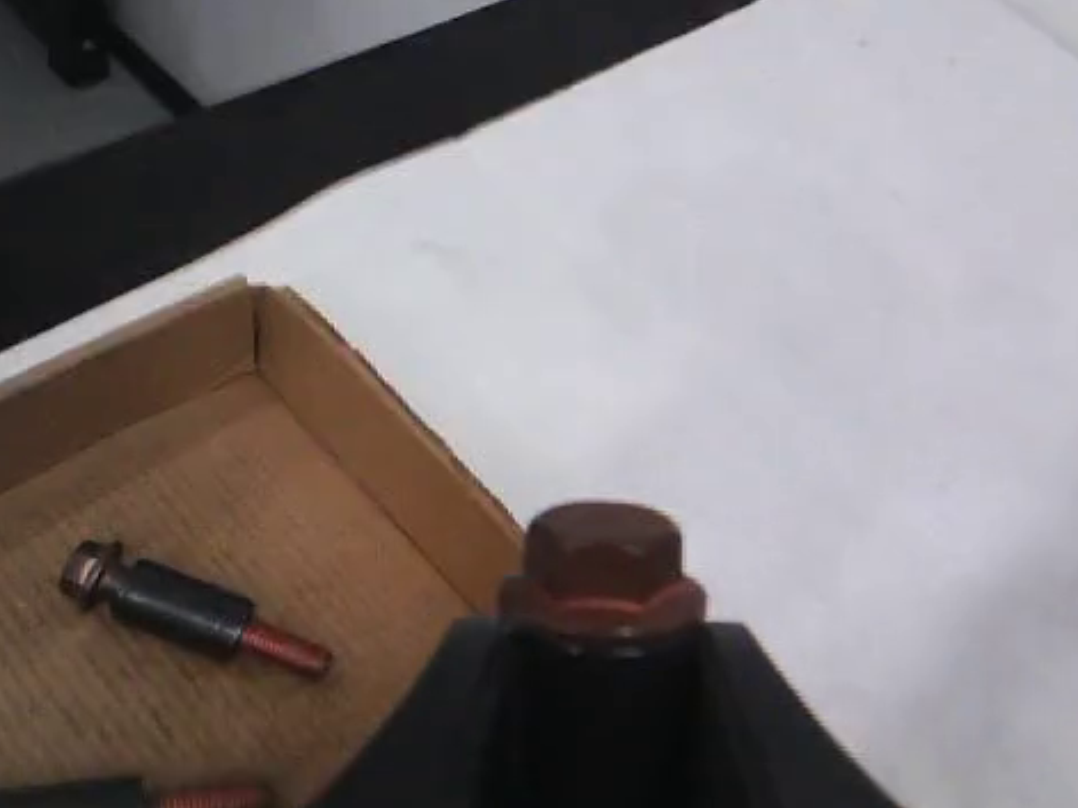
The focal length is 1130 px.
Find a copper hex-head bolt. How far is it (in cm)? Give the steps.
Position in the image: (152, 598)
Edge pixels: (65, 563), (331, 660)
Apparent span = sqrt((331 - 65)**2 + (660 - 563)**2) = 283 px
True span ~ 7.4 cm
Distance from the camera = focal length * true span / apparent span = 1130 * 7.4 / 283 = 29.5 cm
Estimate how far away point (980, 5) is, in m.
0.627
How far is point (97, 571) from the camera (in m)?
0.298
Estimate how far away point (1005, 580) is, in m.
0.401
